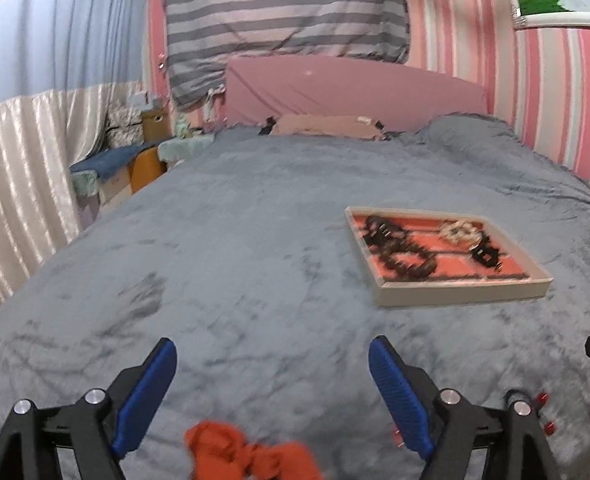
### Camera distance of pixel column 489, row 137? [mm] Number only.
1354

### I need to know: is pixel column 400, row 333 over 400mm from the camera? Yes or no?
no

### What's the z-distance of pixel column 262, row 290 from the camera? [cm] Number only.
35.3

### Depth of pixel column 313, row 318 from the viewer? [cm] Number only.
31.0

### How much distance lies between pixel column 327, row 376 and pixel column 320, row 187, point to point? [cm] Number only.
55.8

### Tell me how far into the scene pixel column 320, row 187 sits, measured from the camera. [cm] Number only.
73.2

